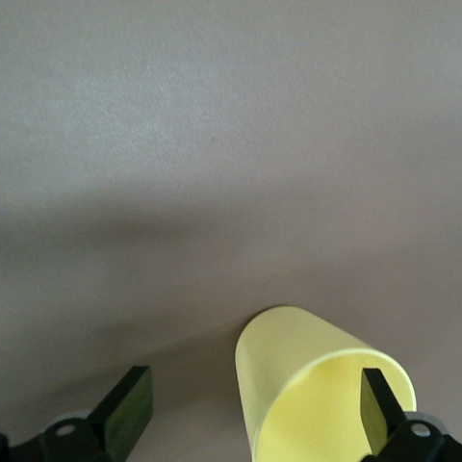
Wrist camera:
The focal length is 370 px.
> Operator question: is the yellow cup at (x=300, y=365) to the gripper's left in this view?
Nope.
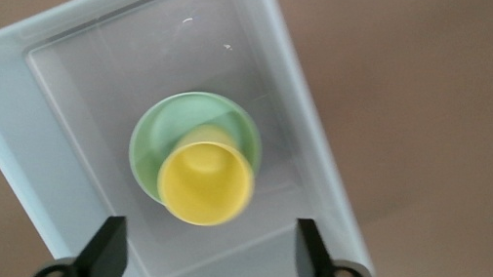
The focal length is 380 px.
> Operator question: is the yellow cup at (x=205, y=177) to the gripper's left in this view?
Yep.
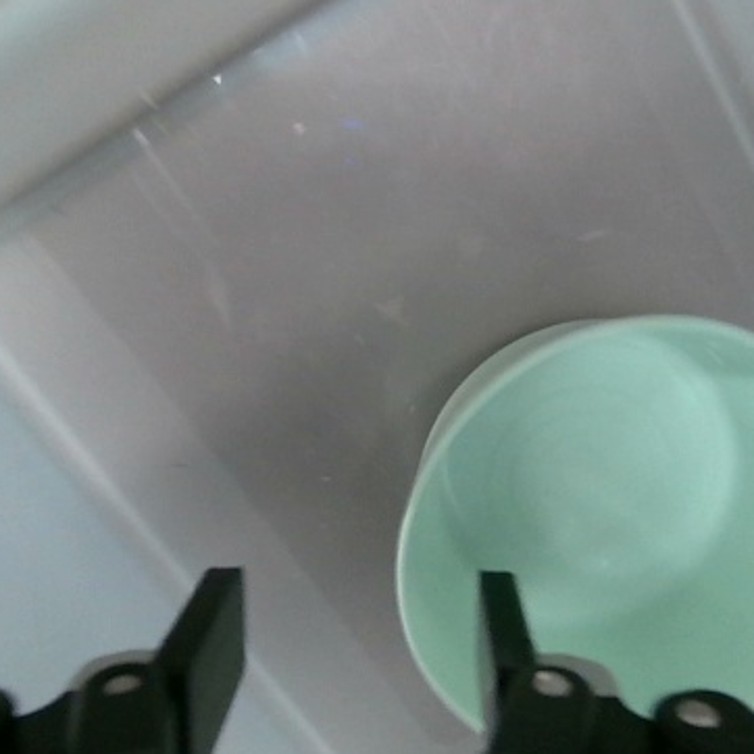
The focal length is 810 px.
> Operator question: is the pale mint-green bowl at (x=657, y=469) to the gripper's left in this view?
Nope.
